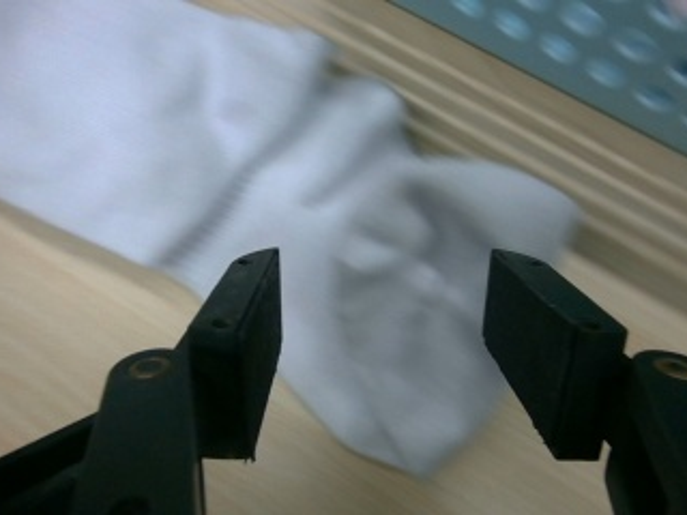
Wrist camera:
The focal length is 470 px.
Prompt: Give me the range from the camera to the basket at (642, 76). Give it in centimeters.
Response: Around 12.6 cm.

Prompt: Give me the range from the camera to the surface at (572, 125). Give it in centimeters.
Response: Around 15.4 cm.

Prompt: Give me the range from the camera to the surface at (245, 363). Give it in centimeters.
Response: Around 7.1 cm.

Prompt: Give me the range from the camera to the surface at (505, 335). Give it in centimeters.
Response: Around 9.2 cm.

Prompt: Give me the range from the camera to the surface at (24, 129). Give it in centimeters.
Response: Around 16.8 cm.

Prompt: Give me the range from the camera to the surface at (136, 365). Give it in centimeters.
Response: Around 6.9 cm.

